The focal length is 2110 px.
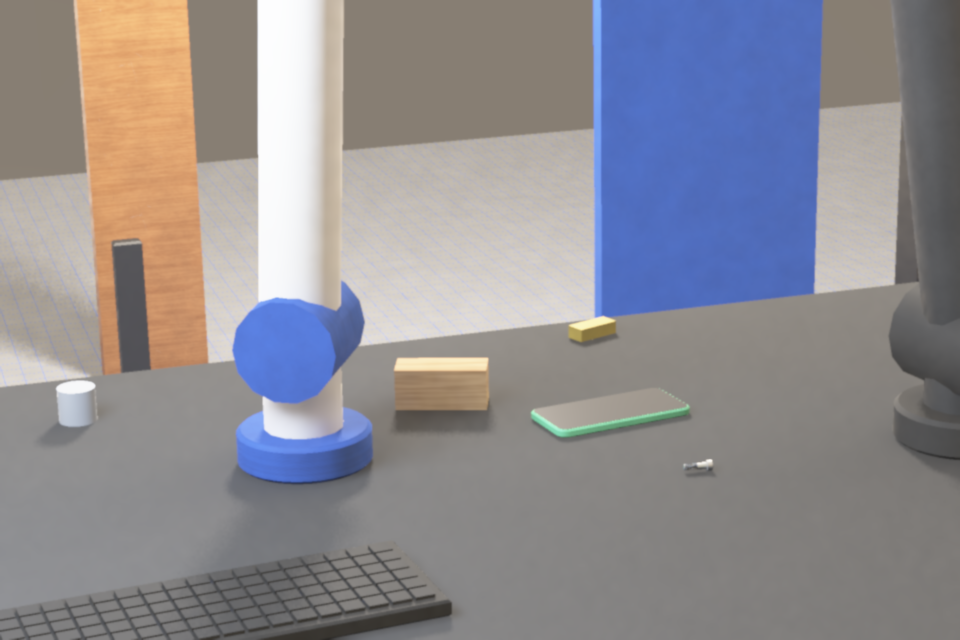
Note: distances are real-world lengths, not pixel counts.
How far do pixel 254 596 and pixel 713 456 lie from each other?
50.6 centimetres

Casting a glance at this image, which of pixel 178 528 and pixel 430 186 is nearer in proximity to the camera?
pixel 178 528

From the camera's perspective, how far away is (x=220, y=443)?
1992 mm

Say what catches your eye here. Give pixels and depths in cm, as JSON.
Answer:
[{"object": "keyboard", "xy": [248, 602], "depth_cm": 161.0}, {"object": "block", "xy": [592, 329], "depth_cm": 227.4}]

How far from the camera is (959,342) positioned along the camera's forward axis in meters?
1.880

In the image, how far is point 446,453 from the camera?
6.414 feet

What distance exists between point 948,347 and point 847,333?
1.273ft

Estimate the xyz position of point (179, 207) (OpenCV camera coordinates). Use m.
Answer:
(-0.636, -0.238, 4.461)

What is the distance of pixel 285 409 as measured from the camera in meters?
1.893

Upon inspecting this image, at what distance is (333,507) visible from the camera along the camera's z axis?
6.018ft

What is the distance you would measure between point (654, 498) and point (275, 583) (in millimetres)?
372

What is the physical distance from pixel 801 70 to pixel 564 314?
1.566 metres

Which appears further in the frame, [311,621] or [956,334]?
[956,334]

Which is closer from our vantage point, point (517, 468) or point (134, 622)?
point (134, 622)

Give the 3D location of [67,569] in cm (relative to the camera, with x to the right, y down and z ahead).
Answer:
(-33.6, 20.3, 171.8)

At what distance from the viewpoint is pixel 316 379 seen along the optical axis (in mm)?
1861

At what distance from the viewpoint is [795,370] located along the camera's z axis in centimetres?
216.4

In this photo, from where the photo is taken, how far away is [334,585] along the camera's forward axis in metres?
1.637
